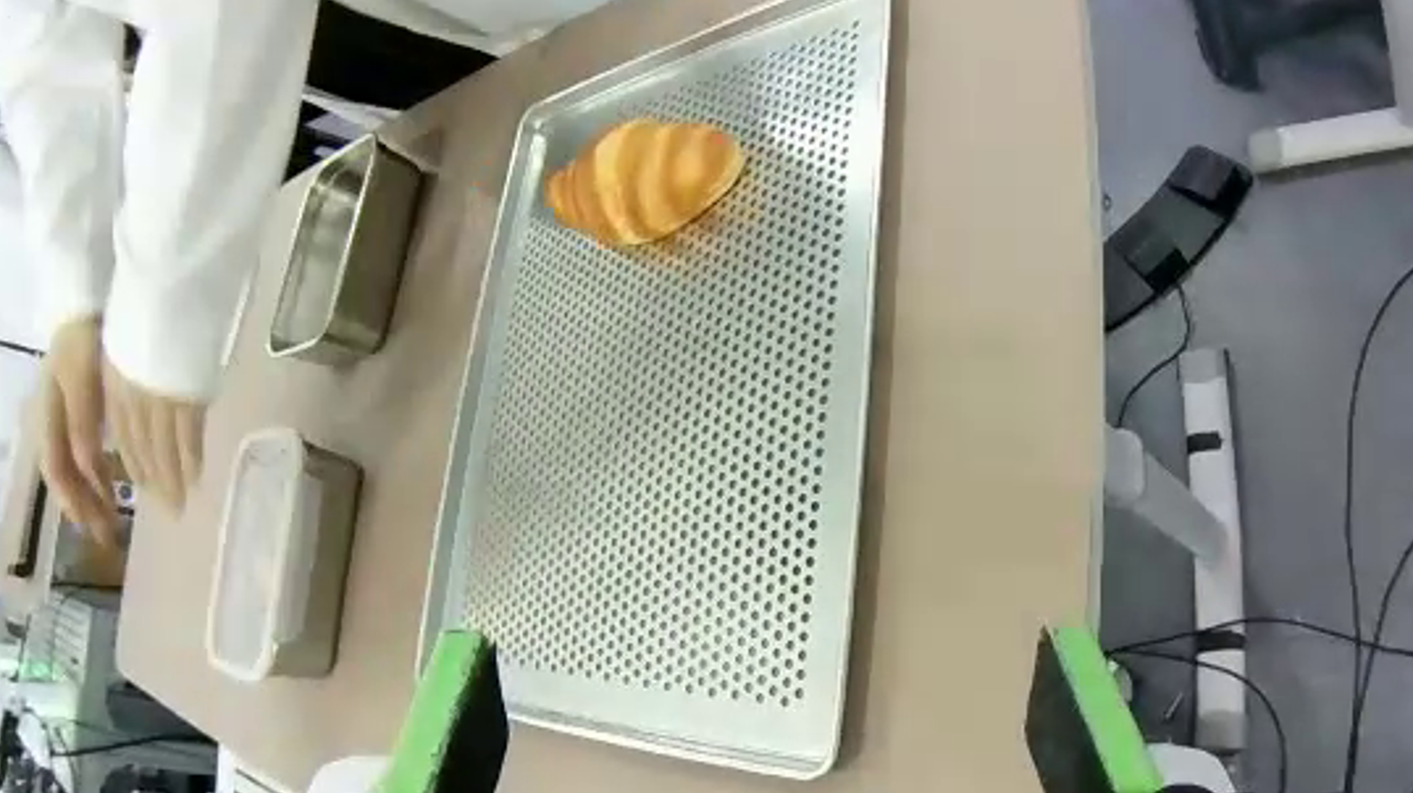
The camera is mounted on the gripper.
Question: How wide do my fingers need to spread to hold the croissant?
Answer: 0.068 m

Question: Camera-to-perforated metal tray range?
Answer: 0.479 m

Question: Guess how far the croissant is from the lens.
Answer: 0.496 m

